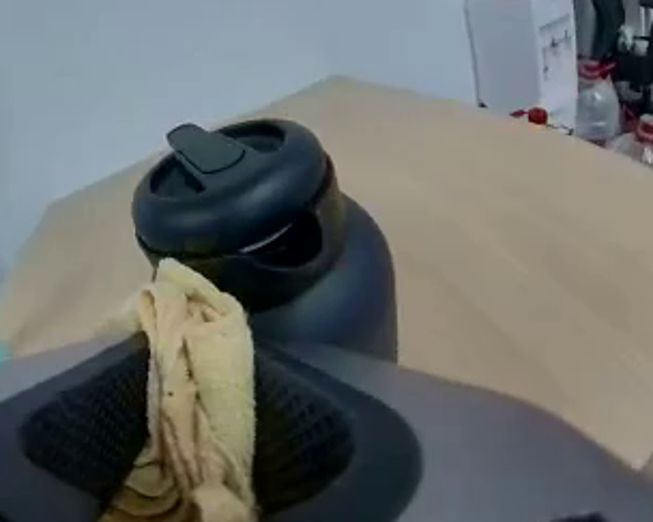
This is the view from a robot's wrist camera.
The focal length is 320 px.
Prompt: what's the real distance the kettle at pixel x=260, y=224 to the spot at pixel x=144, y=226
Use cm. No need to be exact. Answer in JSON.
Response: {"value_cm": 5}

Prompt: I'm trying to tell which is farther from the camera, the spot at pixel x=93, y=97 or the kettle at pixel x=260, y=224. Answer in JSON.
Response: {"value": "spot at pixel x=93, y=97"}

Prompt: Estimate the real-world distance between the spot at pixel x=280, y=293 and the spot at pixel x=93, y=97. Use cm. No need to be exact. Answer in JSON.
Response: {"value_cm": 95}

